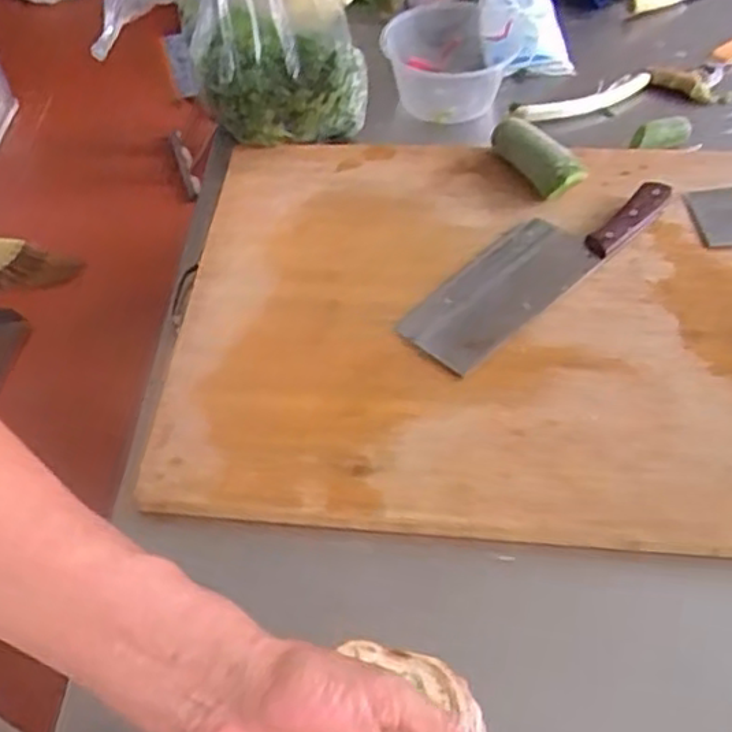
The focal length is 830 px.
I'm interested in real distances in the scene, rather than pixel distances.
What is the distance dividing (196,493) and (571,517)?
308 millimetres

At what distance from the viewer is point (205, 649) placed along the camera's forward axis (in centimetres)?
37.4

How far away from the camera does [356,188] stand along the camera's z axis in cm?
96.3

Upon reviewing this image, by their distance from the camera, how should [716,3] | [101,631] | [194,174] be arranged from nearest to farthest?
[101,631] < [716,3] < [194,174]

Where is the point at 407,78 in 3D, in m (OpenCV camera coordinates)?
(0.050, -0.357, 1.041)

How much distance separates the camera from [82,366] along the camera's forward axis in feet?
6.99

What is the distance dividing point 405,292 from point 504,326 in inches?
4.39

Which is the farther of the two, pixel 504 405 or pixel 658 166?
pixel 658 166

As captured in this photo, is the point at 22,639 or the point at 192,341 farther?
the point at 192,341

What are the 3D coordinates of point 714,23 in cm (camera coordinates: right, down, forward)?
(48.6, -47.8, 120.5)

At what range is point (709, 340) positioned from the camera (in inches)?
31.29

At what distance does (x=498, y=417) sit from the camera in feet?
2.41

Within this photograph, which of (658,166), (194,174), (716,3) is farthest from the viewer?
(194,174)

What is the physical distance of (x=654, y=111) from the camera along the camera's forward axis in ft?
3.54

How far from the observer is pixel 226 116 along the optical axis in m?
1.00

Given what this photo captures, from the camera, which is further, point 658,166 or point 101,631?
point 658,166

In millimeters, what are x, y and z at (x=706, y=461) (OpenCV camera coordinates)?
(281, 80, 706)

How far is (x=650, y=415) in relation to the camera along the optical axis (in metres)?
0.74

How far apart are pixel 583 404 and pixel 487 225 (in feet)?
0.82

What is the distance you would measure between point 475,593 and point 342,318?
0.30 meters

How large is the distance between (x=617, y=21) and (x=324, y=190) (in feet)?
1.76

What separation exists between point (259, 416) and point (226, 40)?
504mm

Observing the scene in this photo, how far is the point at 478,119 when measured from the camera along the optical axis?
1079 mm
